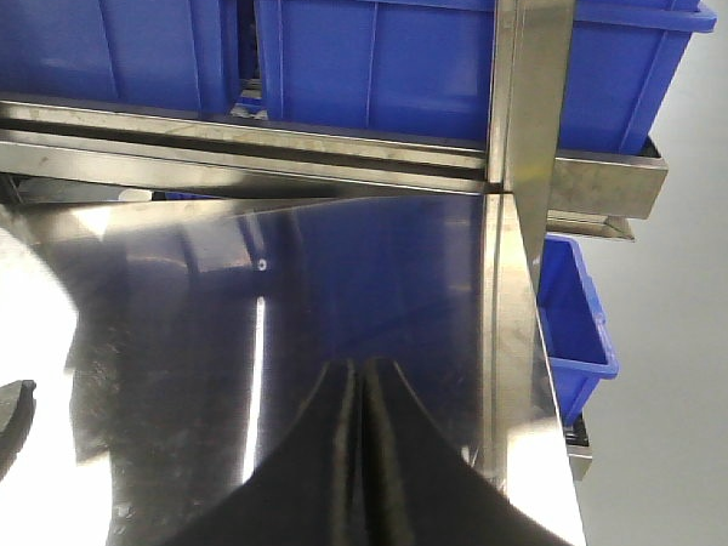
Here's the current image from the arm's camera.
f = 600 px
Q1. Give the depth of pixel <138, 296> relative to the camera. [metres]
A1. Approximately 0.528 meters.

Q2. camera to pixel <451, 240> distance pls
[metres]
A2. About 0.565 meters.

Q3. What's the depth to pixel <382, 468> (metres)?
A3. Maybe 0.082 meters.

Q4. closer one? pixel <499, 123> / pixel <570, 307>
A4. The closer one is pixel <499, 123>.

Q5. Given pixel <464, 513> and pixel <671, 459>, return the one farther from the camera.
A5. Pixel <671, 459> is the farther one.

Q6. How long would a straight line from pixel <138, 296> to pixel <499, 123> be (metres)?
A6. It's about 0.369 meters.

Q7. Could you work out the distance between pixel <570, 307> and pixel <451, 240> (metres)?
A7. Somewhere around 0.719 meters.

